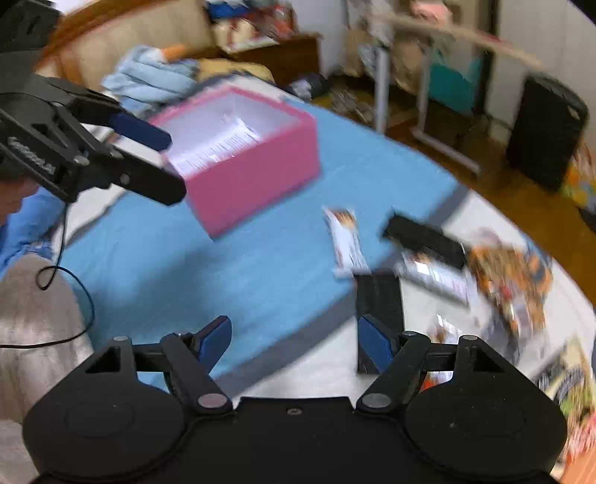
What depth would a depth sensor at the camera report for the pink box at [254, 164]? Estimated at 34.4 centimeters.
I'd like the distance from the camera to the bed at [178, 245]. About 39.5 centimeters from the camera.
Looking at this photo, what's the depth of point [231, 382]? Its depth is about 26.4 centimeters.
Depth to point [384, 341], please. It's 9.8 centimeters away.
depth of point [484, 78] It's roughly 96.3 centimeters from the lens.
